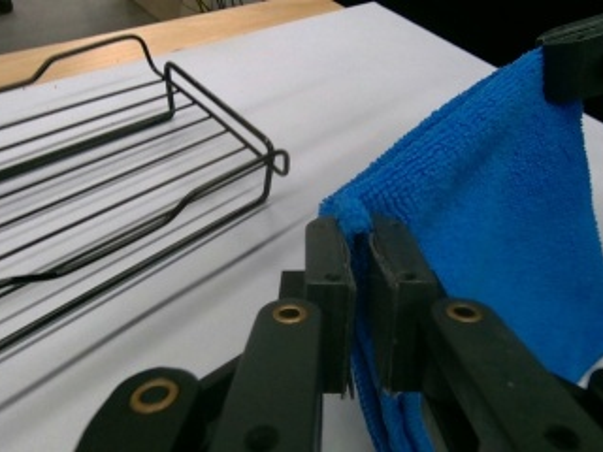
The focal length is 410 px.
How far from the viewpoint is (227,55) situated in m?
0.378

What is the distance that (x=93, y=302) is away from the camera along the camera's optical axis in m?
0.202

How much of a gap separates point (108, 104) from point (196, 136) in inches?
2.97

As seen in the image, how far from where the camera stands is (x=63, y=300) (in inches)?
7.89

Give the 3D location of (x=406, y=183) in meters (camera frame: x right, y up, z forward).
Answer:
(0.029, 0.012, 0.111)

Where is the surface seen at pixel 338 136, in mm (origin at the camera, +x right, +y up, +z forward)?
(29, 69, 317)

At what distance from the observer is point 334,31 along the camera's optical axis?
1.456ft

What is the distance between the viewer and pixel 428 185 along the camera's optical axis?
0.118 m

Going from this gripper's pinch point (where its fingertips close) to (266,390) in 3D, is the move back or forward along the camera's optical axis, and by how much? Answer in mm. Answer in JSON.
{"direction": "back", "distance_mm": 68}

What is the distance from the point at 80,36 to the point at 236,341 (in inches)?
69.09

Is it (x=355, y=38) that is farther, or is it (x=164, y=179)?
(x=355, y=38)

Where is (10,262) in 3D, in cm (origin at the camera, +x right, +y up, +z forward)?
(-14.8, -1.9, 21.1)

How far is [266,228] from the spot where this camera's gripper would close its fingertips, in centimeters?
13.7

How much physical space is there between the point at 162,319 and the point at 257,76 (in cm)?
24.1

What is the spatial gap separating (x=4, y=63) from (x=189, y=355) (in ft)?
1.096

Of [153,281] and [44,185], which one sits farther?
[44,185]

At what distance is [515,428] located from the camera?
0.129 ft

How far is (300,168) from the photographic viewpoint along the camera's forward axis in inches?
11.29

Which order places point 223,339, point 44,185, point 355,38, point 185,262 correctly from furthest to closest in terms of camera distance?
point 355,38
point 44,185
point 185,262
point 223,339

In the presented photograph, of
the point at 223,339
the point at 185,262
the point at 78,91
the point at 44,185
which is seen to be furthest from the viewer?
the point at 78,91

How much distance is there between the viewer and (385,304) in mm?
68

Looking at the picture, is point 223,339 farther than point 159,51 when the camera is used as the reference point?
No

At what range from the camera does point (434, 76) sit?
403 mm

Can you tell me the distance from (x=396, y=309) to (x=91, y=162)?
25.7cm

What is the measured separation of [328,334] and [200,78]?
1.070 ft

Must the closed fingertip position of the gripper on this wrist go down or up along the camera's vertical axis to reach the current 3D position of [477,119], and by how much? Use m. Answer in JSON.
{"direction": "up", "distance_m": 0.043}

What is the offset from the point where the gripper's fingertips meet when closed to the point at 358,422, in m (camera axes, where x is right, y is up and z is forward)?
(0.013, -0.079, 0.066)
